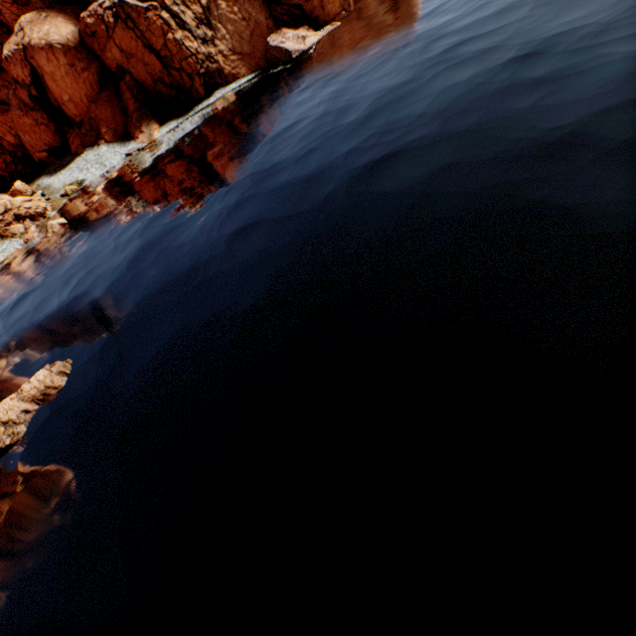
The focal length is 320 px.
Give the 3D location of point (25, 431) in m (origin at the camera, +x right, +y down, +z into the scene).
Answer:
(-12.81, 4.98, 13.92)

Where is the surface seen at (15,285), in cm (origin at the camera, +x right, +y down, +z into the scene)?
(-2652, -283, 2788)

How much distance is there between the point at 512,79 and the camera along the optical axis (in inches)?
642

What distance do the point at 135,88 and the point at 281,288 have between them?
5205cm

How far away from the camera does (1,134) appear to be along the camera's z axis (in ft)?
179

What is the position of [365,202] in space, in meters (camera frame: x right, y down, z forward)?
(2.18, -5.34, 14.68)

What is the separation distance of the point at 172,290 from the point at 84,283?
9991mm

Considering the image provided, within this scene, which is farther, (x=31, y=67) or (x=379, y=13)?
(x=31, y=67)

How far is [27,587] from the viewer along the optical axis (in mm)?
9203

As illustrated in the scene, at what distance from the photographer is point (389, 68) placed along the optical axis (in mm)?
24891

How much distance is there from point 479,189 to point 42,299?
28760 millimetres

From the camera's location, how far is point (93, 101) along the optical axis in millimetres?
48125

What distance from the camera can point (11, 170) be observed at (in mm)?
56281

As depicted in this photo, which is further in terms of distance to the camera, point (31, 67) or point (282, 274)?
point (31, 67)

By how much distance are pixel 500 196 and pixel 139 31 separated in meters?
55.1

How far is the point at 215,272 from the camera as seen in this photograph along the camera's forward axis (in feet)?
52.5

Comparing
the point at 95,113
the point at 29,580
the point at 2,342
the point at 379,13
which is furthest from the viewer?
the point at 95,113

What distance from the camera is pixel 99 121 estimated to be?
48.1 metres

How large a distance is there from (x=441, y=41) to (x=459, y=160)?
17.5 meters

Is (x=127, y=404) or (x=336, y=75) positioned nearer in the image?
(x=127, y=404)

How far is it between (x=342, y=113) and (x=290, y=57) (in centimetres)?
2873

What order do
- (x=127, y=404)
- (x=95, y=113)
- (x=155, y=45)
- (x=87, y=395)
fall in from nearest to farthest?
1. (x=127, y=404)
2. (x=87, y=395)
3. (x=155, y=45)
4. (x=95, y=113)

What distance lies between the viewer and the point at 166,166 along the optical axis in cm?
3294
